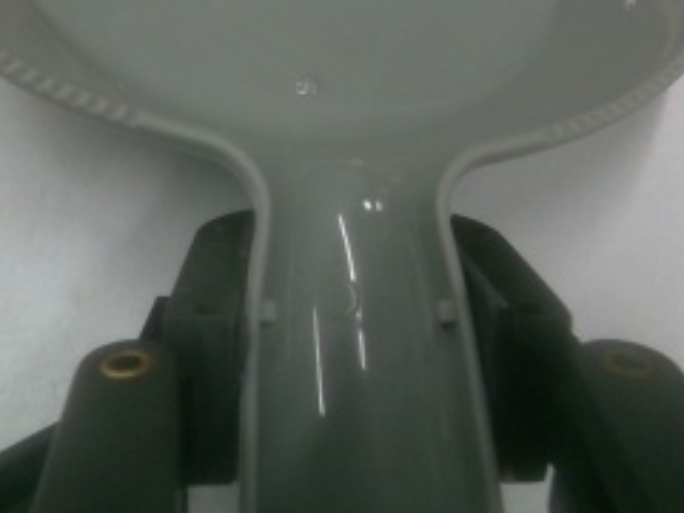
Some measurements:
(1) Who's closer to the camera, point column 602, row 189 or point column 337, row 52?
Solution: Point column 337, row 52 is closer to the camera.
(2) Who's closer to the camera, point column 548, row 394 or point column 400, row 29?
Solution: Point column 548, row 394 is closer to the camera.
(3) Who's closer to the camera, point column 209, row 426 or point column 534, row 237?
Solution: Point column 209, row 426 is closer to the camera.
